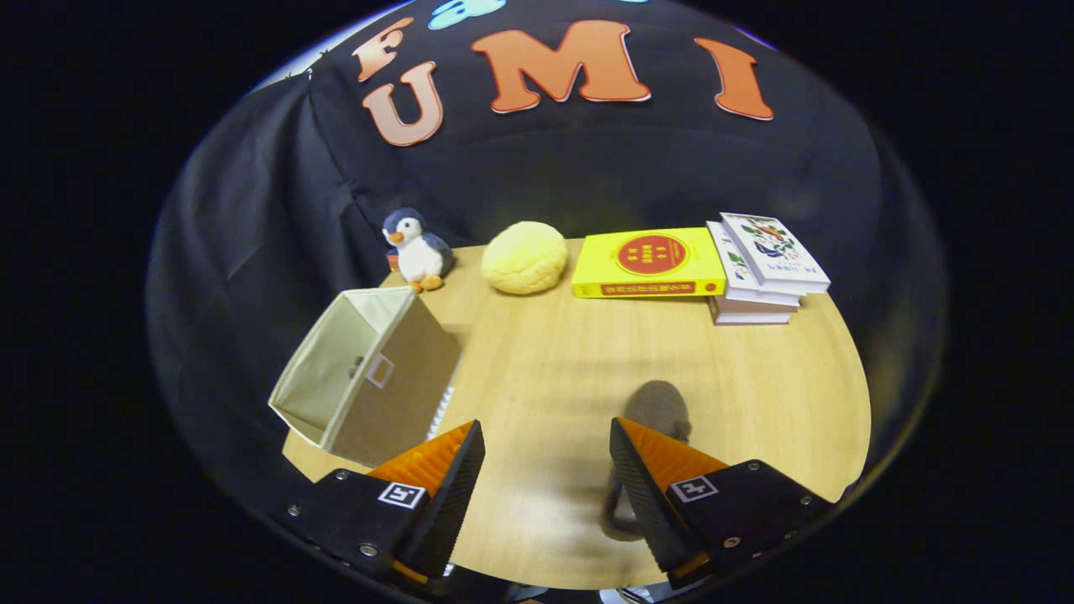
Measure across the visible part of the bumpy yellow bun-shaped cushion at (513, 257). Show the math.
True size: about 15.5 cm
Opposite edges: (482, 257), (566, 257)
Size in pixels = 566 - 482 = 84 px
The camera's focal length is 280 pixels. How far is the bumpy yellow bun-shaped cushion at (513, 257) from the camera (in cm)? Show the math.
Depth = focal length * true size / size in pixels = 280 * 15.5 / 84 = 51.7 cm
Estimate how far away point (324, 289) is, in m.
0.797
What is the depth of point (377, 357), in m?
0.279
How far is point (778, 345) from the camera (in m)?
0.332
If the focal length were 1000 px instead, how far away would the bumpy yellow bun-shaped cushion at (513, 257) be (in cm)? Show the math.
Depth = focal length * true size / size in pixels = 1000 * 15.5 / 84 = 184.5 cm
